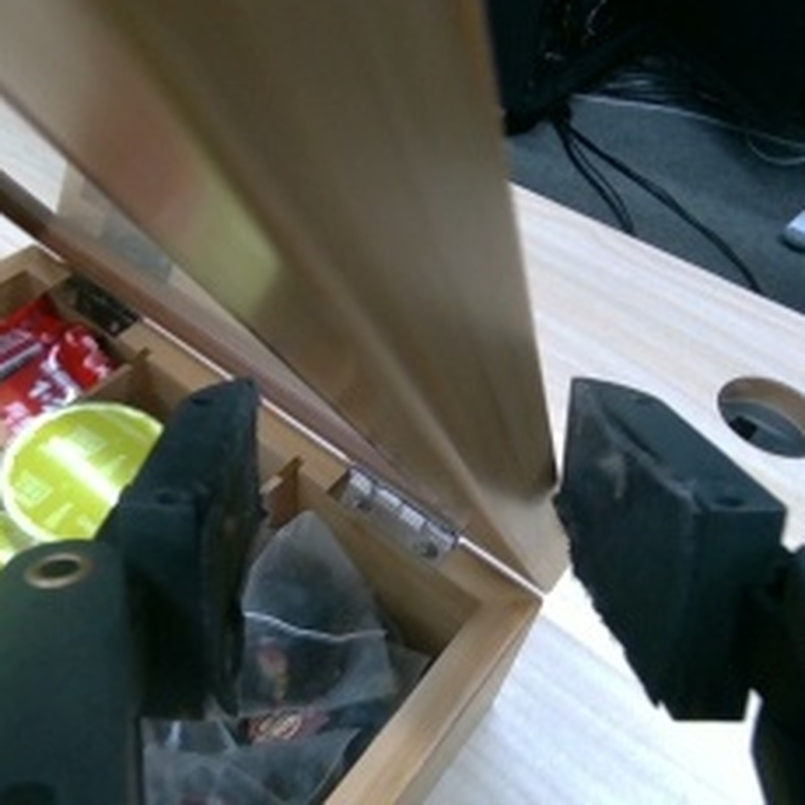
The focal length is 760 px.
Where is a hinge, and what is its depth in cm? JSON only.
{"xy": [369, 498], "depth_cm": 22.3}
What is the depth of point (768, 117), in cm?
165.6
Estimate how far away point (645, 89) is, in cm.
198.1
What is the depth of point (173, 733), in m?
0.191
